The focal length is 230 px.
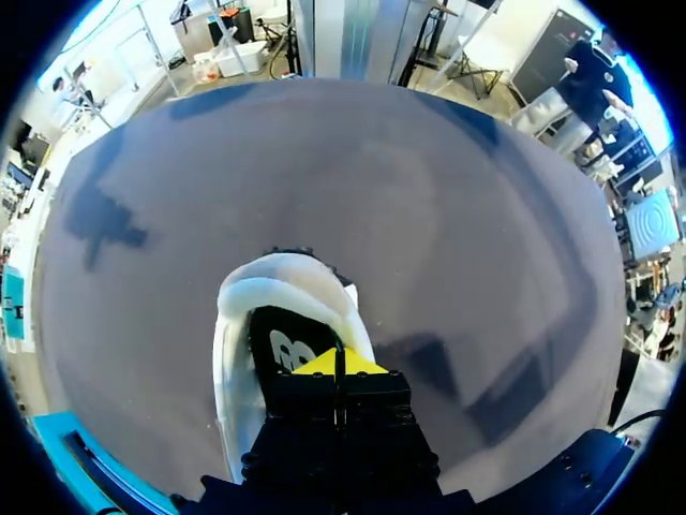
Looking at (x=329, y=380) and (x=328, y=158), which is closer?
(x=329, y=380)

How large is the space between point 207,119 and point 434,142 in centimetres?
31.2

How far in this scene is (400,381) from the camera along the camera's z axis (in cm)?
7.2

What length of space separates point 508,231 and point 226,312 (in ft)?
0.949

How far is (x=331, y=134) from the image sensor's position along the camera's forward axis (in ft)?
0.757

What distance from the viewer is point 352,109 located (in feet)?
0.799

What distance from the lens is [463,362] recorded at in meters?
0.181

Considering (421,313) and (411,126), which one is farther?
(411,126)

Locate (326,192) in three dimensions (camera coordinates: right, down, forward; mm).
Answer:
(-14, -67, 212)

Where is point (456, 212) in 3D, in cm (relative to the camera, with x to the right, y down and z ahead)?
(12.2, -5.3, 21.6)

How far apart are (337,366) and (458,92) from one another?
2.276 m

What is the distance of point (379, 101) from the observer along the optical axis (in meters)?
0.252

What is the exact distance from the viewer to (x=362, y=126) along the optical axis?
23.7 cm

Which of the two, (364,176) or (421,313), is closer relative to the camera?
(421,313)

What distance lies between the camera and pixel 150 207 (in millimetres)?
199

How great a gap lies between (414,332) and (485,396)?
11.9 cm

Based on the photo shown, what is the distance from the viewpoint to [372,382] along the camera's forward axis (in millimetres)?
72
